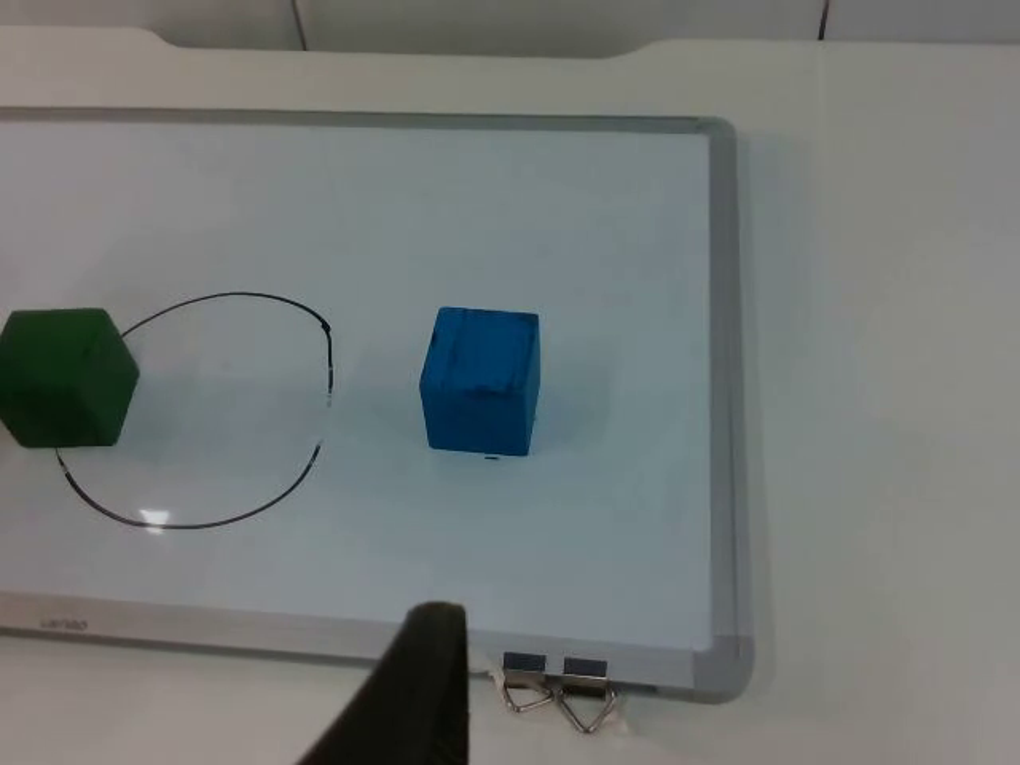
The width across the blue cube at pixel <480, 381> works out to 0.056 metres.
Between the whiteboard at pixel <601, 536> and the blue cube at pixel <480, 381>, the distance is 0.087 metres.
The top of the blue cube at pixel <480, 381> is 0.056 metres above the table.
